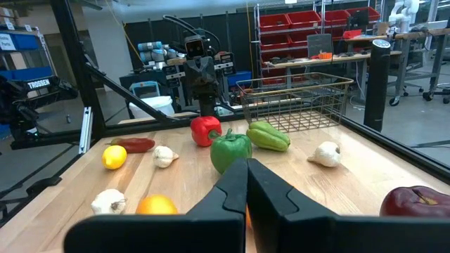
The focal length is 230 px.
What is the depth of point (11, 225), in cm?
37.2
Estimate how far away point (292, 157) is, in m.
0.488
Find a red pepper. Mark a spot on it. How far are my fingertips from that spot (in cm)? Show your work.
Where the fingertips would meet: pixel (249, 166), depth ≈ 10.9 cm
Red pepper: pixel (205, 125), depth ≈ 56.7 cm
Forward = object depth - fingertip depth = 56.7 - 10.9 = 45.8 cm
Right of the fingertips ≈ -6.3 cm
Down from the fingertips ≈ -2.4 cm
Straight-line distance = √(forward² + right² + down²) = √(45.8² + (-6.3)² + (-2.4)²) = 46.3 cm
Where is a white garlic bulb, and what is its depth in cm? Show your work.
Pixel: (325, 157)
Opposite edges: (322, 164), (329, 141)
Size in the image = √((329 - 322)² + (164 - 141)²) = 24 px
Physical size ≈ 4.5 cm
Distance = focal length × physical size / size in the image = 230 × 4.5 / 24 = 43.1 cm
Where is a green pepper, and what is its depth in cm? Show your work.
Pixel: (232, 146)
Opposite edges: (211, 159), (248, 138)
Size in the image = √((248 - 211)² + (159 - 138)²) = 43 px
Physical size ≈ 8.1 cm
Distance = focal length × physical size / size in the image = 230 × 8.1 / 43 = 43.3 cm
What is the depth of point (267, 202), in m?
0.069
